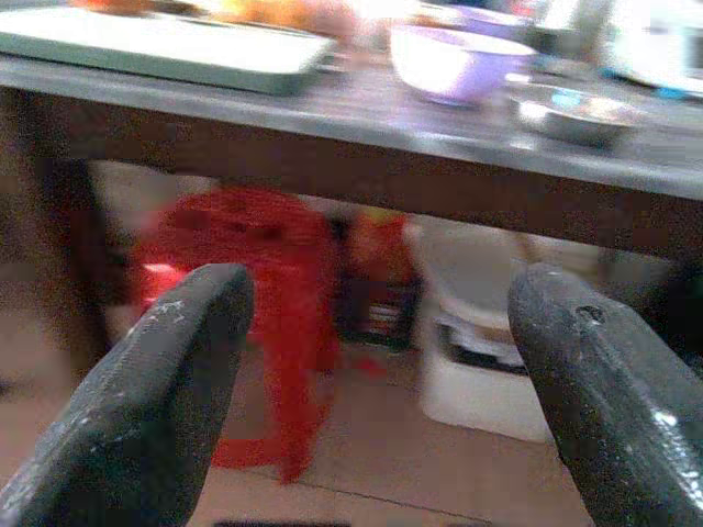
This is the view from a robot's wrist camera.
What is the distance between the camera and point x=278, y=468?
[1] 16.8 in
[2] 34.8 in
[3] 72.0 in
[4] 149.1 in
2

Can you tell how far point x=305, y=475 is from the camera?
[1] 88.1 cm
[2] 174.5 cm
1

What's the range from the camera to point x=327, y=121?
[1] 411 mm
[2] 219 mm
1

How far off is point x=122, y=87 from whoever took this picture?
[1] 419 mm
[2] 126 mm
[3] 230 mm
1

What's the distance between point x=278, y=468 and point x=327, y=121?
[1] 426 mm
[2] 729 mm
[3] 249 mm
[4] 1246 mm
2

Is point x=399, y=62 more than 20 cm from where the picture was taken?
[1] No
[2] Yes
2

